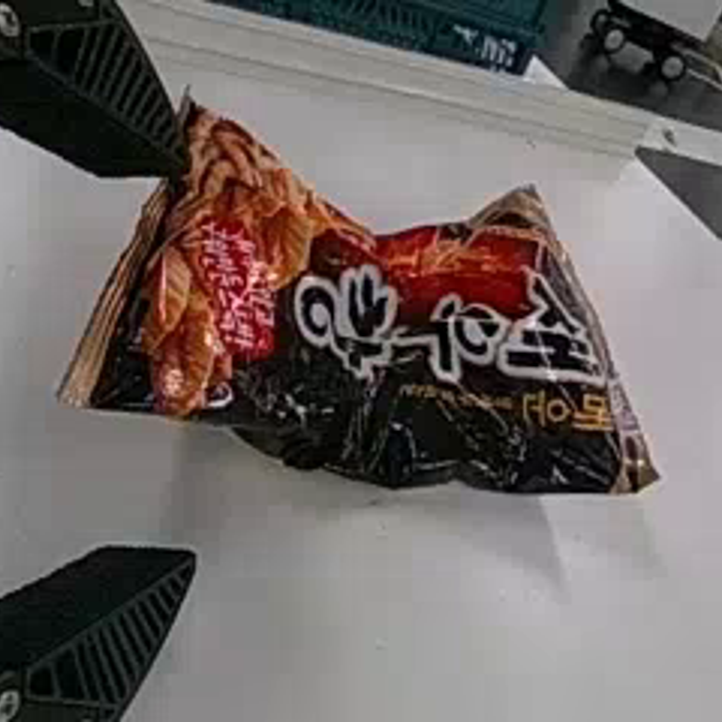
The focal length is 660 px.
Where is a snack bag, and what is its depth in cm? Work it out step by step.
Pixel: (395, 353)
Opposite edges: (126, 255), (616, 378)
Size in pixels = √((616 - 126)² + (378 - 255)²) = 505 px
Actual size ≈ 17.5 cm
Distance from the camera = focal length · actual size / size in pixels = 660 · 17.5 / 505 = 22.9 cm
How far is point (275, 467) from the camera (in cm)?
23.1
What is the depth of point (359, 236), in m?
0.253
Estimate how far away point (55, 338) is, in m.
0.237
